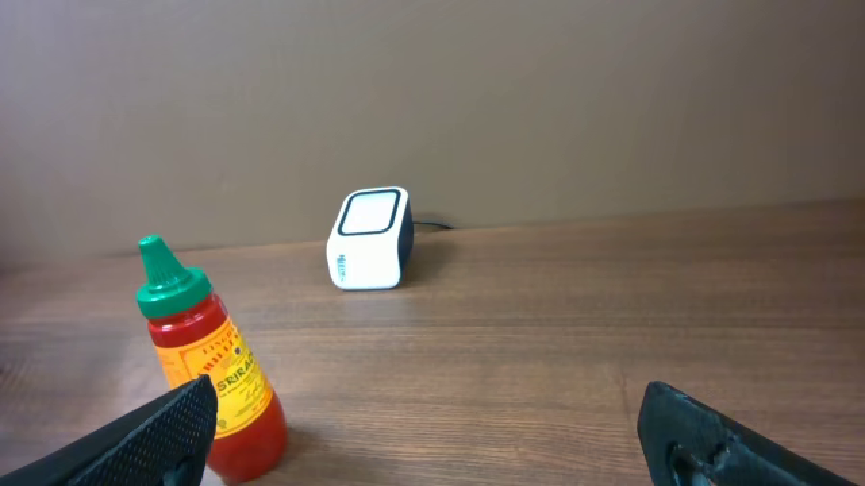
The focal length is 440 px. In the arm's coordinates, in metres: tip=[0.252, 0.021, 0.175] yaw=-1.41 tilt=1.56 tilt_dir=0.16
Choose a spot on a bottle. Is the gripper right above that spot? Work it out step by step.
Bottle: pixel (199, 343)
Spot straight below the gripper: below the image
Offset right in the image ≈ -0.153 m
Offset up in the image ≈ 0.140 m
Image right, in the arm's axes = (cos(yaw), sin(yaw)) = (cos(-1.41), sin(-1.41)) = (0.160, -0.987)
Image up, in the arm's axes = (-sin(yaw), cos(yaw)) = (0.987, 0.160)
Move = offset right * image right + offset up * image up = -0.153 * (0.160, -0.987) + 0.140 * (0.987, 0.160) = (0.114, 0.173) m
Goal = tip + move = (0.252, 0.021) + (0.114, 0.173) = (0.366, 0.194) m
Length of the move = sqrt(0.114^2 + 0.173^2) = 0.207 m
Lined up (within 0.02 m)? 0.207 >= 0.02, so no
